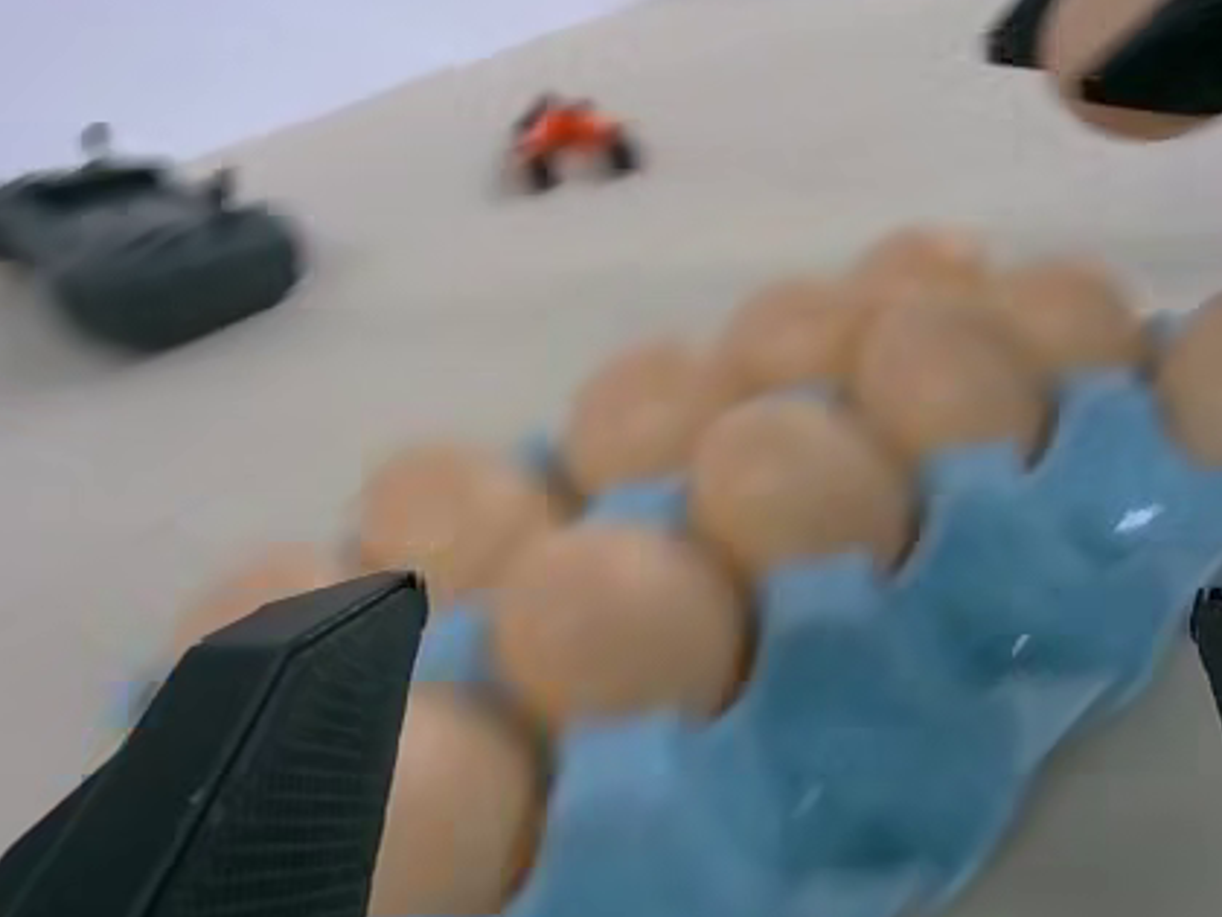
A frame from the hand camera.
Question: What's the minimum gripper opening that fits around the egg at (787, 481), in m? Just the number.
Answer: 0.042

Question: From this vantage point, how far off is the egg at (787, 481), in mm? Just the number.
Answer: 208

